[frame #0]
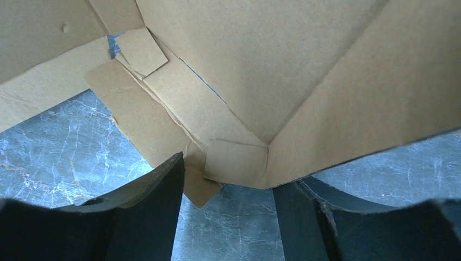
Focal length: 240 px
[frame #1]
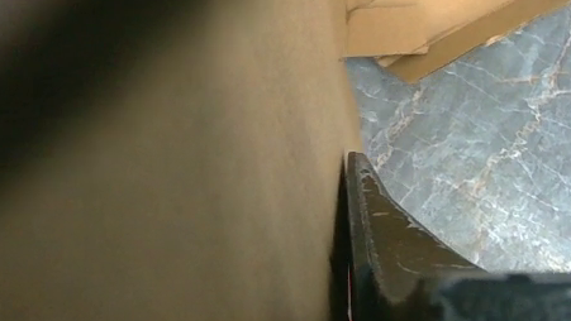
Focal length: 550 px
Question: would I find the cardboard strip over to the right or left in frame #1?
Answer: Right

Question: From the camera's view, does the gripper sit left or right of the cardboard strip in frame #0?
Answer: Right

